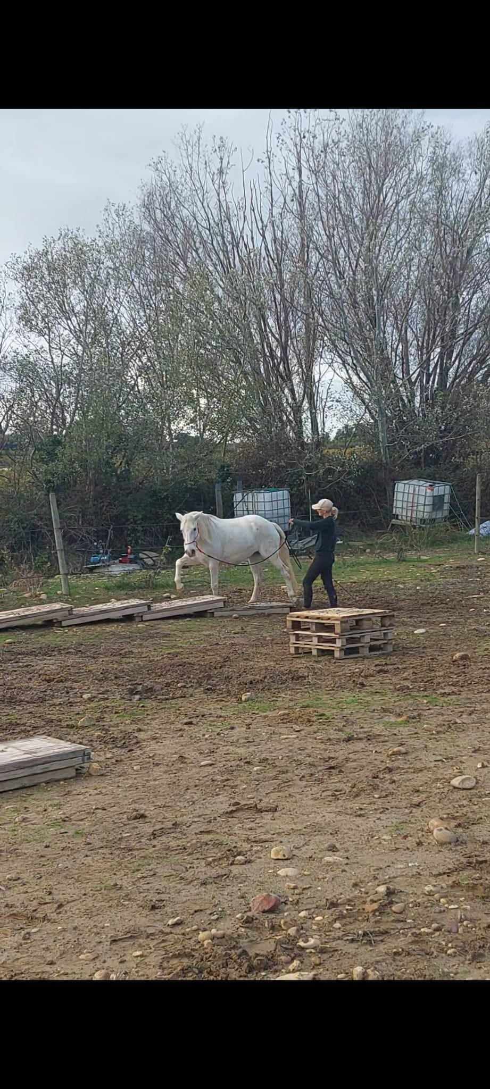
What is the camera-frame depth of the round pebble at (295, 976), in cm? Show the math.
Opposite edges: (278, 976), (315, 976)
Physical size across the view ~ 14.1 cm
Size in pixels = 315 - 278 = 37 px
Focal length ~ 970 px
Depth = focal length * physical size / size in pixels = 970 * 14.1 / 37 = 369.6 cm
